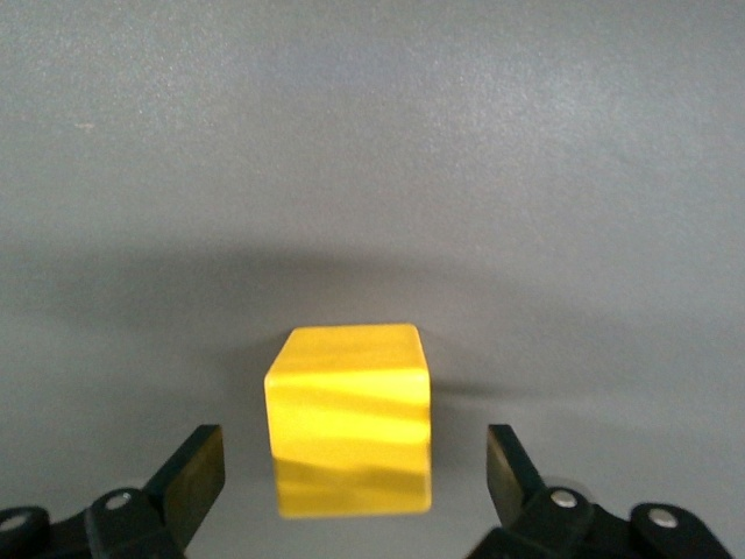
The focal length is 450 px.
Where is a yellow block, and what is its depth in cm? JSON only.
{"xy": [345, 387], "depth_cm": 13.3}
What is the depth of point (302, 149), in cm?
17.2
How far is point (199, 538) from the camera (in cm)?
20.1
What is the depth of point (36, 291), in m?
0.180
